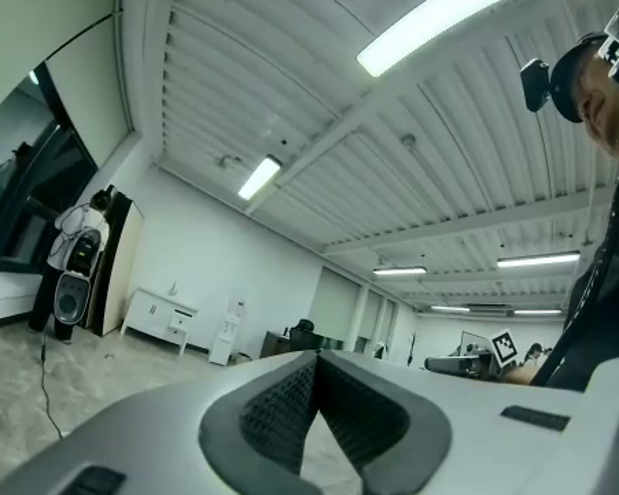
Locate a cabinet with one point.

column 168, row 311

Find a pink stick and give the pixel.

I don't see the pink stick anywhere in the frame.

